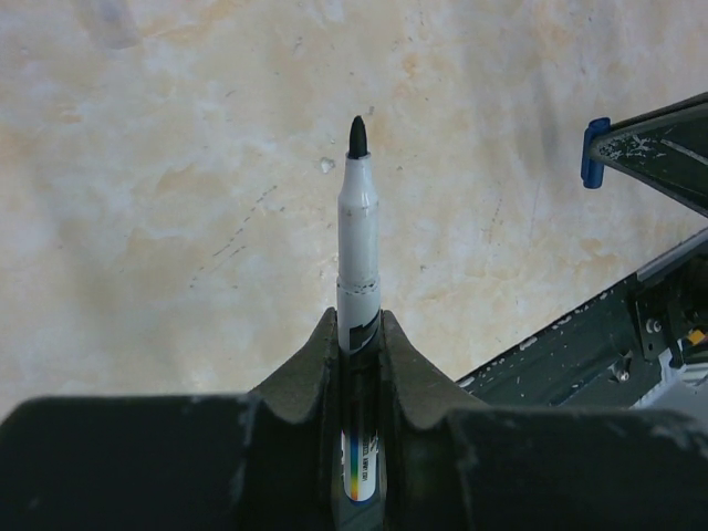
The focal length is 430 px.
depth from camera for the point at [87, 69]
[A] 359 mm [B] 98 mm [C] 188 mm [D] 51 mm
C
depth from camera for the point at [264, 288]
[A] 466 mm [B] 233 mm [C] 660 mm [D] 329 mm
B
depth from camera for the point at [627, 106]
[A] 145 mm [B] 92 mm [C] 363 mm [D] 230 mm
C
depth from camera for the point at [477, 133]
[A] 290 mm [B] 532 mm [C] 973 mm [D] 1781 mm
A
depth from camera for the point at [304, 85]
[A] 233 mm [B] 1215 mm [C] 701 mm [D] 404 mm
A
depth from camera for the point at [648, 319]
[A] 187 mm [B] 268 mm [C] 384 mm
C
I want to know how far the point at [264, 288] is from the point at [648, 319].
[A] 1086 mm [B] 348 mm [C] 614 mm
B
